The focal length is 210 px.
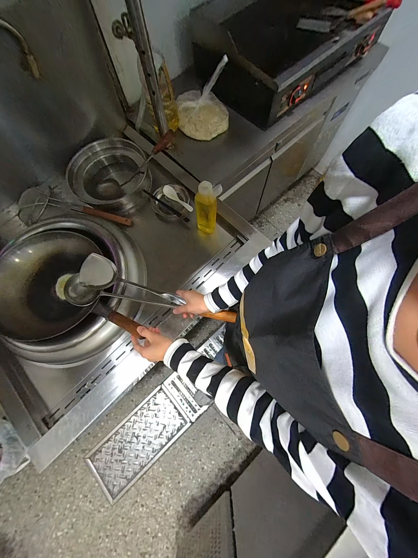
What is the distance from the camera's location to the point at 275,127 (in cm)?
88.5

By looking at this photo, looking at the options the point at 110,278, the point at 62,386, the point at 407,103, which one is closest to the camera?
the point at 407,103

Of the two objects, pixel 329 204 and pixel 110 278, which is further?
pixel 110 278

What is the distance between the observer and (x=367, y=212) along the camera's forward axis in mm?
194

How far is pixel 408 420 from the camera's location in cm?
15.4

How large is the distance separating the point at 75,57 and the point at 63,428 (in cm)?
124.5

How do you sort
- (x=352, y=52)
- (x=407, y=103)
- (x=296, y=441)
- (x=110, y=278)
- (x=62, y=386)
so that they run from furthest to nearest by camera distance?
1. (x=352, y=52)
2. (x=62, y=386)
3. (x=110, y=278)
4. (x=296, y=441)
5. (x=407, y=103)

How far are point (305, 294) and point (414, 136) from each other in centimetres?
16.2

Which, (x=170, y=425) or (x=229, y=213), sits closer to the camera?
(x=229, y=213)

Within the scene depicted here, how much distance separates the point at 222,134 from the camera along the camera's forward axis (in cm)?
84.8

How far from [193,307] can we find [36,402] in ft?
1.965

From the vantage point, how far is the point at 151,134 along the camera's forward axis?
3.065 ft

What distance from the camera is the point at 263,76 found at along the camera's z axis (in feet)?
2.268

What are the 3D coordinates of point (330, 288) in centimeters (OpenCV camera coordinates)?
(13.1, 1.0, 22.1)

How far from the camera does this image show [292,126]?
91.8cm

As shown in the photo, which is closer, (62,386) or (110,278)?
(110,278)

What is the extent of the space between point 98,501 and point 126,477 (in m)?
0.185

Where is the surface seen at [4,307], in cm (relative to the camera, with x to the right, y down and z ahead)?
(-59.1, 8.3, 59.4)

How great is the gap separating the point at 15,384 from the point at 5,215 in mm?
804

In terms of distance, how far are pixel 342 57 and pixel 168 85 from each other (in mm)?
731

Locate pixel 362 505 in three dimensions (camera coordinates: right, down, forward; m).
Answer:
(0.131, 0.194, 0.176)

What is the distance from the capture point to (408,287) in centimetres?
16.2

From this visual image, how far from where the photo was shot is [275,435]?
1.018 feet
